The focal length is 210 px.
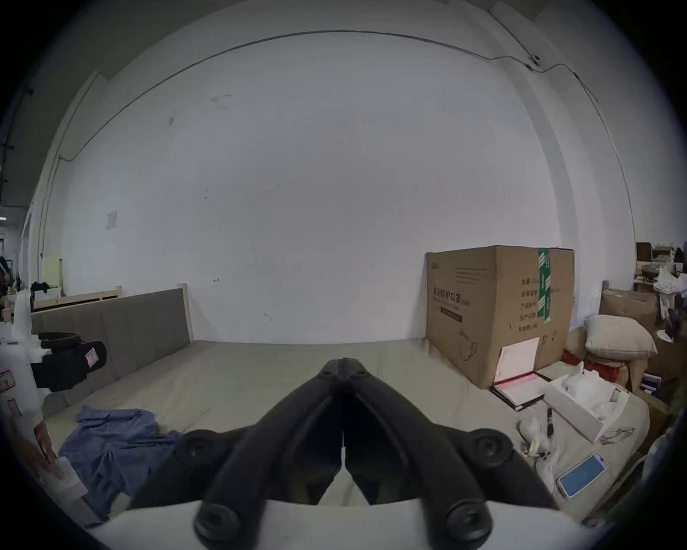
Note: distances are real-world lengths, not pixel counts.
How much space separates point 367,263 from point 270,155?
0.893 m

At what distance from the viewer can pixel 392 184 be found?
1.118 m

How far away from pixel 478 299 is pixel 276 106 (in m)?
1.631

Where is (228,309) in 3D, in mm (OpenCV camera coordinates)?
(-705, 213, 1148)

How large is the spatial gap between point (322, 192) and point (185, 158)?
1.131m

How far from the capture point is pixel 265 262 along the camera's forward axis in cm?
113.9

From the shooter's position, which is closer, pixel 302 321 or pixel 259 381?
pixel 259 381

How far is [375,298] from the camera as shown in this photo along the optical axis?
1152 mm

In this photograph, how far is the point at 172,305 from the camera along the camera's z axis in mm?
966

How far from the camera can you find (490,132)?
1064 mm

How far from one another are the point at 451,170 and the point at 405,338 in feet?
3.563

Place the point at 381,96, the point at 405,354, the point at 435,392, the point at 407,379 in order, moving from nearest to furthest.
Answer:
the point at 435,392
the point at 407,379
the point at 405,354
the point at 381,96

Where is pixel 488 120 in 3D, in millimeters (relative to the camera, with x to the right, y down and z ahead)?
(1132, -1198, 1055)

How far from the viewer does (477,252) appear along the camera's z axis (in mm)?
646

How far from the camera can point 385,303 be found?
1.154 metres

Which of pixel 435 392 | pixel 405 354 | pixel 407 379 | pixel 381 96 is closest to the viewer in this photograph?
pixel 435 392

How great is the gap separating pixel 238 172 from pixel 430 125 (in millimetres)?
1297

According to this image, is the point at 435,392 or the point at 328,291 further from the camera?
the point at 328,291

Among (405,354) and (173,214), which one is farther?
(173,214)

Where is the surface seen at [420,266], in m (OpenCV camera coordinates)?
(0.442, -0.052, 1.147)

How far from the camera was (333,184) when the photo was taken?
1.119 metres

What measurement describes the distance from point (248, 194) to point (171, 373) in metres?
1.058

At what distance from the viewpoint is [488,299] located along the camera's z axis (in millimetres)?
585
